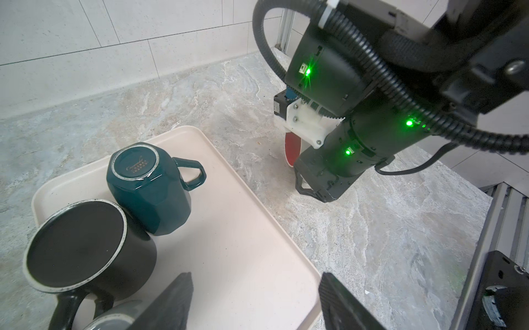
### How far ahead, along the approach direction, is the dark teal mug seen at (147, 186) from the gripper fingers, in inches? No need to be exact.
4 inches

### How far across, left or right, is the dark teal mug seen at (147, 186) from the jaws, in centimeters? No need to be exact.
11 centimeters left

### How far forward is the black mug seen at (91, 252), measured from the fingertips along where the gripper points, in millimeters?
55 millimeters

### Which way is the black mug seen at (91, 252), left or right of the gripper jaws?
left

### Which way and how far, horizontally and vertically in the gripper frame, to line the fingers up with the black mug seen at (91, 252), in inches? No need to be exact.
6 inches left / 2 inches down

